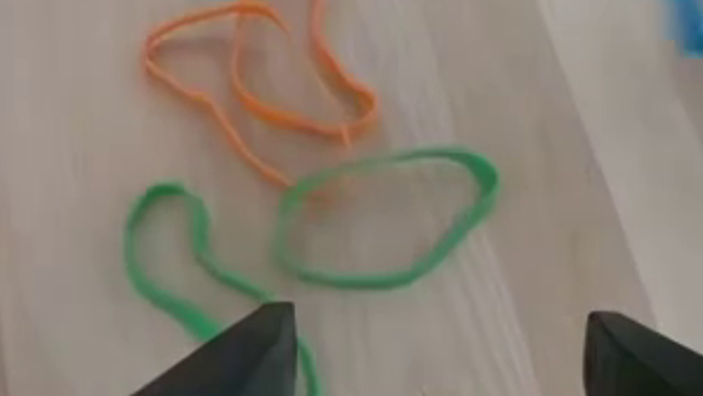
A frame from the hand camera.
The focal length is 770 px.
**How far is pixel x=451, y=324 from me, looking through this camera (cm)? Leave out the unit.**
22.1

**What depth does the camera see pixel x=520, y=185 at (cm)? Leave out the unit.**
24.4

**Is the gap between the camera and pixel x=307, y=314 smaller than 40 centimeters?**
yes

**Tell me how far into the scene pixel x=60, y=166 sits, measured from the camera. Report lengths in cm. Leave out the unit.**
20.9

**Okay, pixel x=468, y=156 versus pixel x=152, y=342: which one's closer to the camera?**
pixel x=152, y=342

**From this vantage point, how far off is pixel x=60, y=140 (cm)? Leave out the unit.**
21.2

